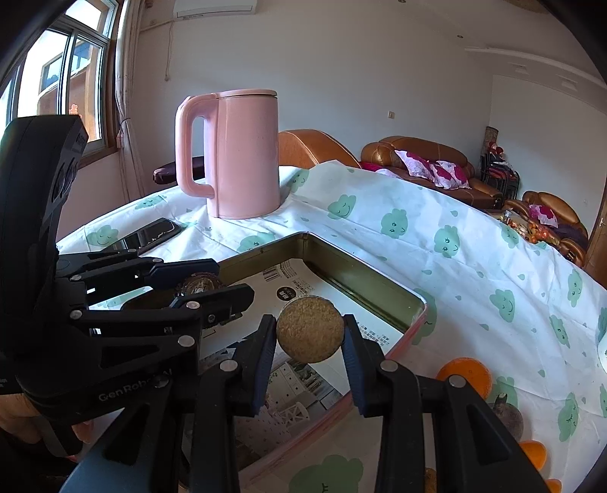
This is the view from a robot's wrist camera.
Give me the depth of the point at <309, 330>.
about 4.1 inches
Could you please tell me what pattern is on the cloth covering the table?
Green cartoon cloud-like shapes on white
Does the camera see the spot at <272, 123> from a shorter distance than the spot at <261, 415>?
nope
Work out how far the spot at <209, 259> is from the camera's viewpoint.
about 6.3 inches
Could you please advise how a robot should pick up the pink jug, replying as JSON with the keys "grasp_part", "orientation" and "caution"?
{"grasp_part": "handle", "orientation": "keep upright", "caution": "lift slowly, as it may contain liquid"}
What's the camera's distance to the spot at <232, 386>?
about 2.7 inches
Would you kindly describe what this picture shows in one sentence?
A black gripper holds a round, tan, biscuit-like object over an open rectangular tin on a cloth-covered table, with a pink jug, a phone and some orange fruit nearby and brown sofas in the background.
